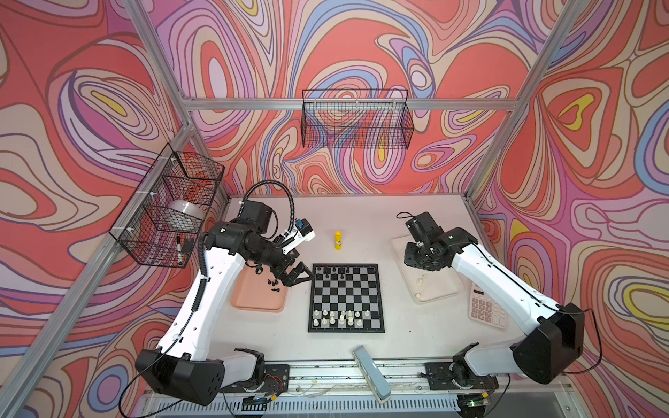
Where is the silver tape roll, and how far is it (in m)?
(187, 208), 0.749 m
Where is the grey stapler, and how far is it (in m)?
(377, 382), 0.695 m
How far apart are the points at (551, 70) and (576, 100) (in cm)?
16.6
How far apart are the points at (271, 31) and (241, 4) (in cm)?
9.7
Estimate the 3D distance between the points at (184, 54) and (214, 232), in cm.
68.3
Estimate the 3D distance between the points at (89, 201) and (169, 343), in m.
0.426
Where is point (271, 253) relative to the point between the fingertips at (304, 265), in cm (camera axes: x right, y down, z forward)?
-6.3, -4.9, -11.2
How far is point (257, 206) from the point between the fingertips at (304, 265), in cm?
22.4
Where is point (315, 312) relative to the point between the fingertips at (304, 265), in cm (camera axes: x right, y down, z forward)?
1.9, 18.1, 14.7
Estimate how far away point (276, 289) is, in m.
0.922
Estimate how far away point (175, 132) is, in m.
0.899
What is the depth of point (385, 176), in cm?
120.5
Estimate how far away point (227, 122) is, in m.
0.982
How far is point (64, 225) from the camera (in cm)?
52.3
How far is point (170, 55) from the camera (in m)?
0.805
